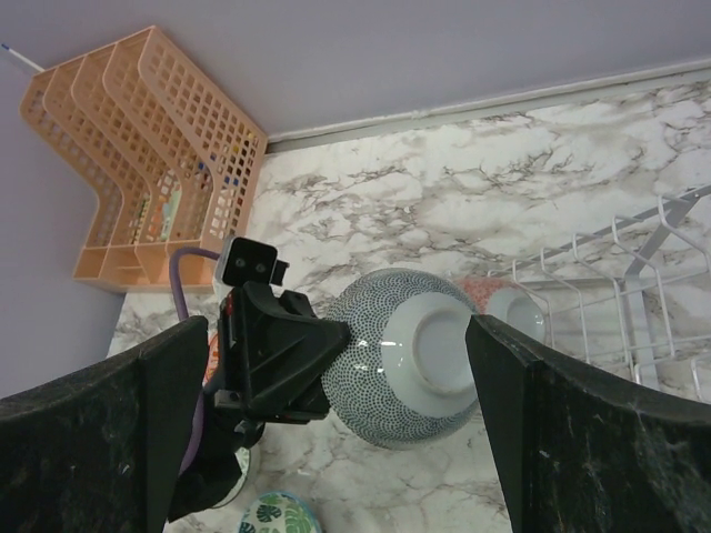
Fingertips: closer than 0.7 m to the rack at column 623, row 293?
Yes
